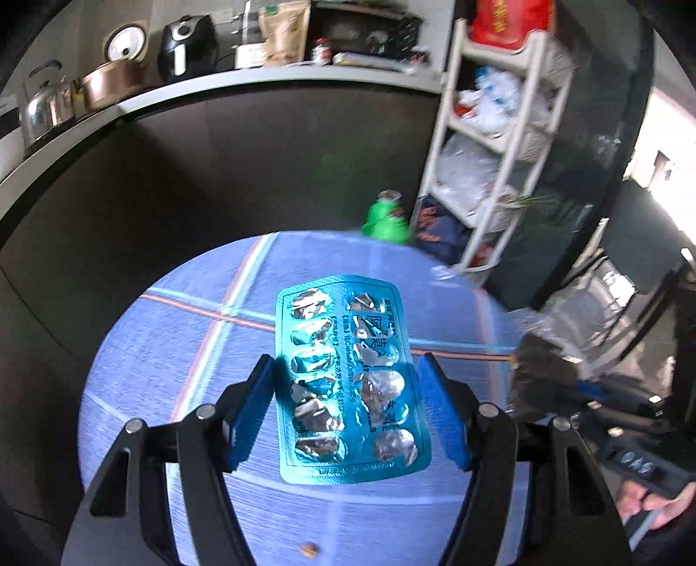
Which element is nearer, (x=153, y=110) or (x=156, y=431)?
(x=156, y=431)

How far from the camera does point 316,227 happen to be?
1.18 metres

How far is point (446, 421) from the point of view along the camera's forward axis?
8.1 centimetres

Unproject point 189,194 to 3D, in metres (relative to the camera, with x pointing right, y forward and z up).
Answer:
(-0.595, 0.821, 0.354)

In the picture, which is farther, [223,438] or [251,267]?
[251,267]

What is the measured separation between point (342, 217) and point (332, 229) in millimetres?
76

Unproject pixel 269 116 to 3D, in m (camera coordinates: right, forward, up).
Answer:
(-0.272, 0.753, 0.594)

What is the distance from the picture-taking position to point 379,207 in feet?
3.13

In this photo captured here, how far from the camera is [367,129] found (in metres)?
0.91

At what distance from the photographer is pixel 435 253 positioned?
985 millimetres

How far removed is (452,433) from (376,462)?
36 mm

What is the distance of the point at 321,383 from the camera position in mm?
108

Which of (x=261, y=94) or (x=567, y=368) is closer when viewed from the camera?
(x=567, y=368)

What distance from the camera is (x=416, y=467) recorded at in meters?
0.09

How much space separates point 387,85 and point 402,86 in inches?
2.54

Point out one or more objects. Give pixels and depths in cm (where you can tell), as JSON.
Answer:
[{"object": "small crumb", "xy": [308, 549]}, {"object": "round blue-clothed table", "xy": [173, 370], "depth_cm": 23.1}, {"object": "teal empty pill blister pack", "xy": [348, 379], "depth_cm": 10.8}]

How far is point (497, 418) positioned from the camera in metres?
0.07

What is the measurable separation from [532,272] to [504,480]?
1041 millimetres
